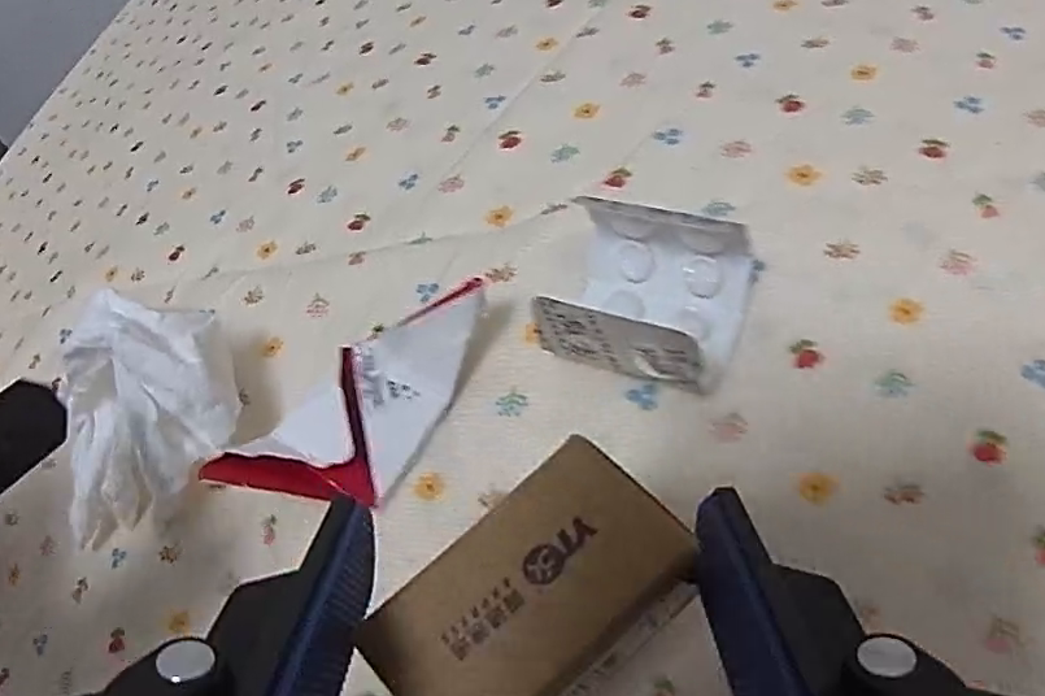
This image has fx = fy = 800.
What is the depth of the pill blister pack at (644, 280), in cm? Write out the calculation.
True span ~ 3.9 cm
Edge pixels: (624, 375), (661, 207)
Apparent span = sqrt((661 - 624)**2 + (375 - 207)**2) = 172 px
Depth = focal length * true span / apparent span = 800 * 3.9 / 172 = 18.1 cm
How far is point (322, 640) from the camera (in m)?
0.088
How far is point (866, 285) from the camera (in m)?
0.175
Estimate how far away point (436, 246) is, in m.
0.236
